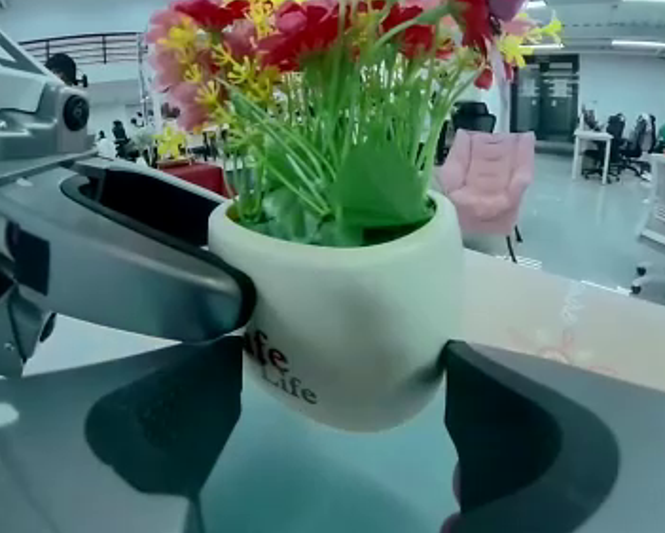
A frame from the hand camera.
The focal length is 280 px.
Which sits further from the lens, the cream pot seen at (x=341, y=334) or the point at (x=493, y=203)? The point at (x=493, y=203)
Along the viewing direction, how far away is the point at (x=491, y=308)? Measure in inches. 12.0 in
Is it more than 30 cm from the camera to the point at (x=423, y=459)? Nope
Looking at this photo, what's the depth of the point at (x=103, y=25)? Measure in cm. 419.3 cm
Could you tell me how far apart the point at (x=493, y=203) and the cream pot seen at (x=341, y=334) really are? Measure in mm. 1858 mm
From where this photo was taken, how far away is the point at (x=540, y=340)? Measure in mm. 249 mm
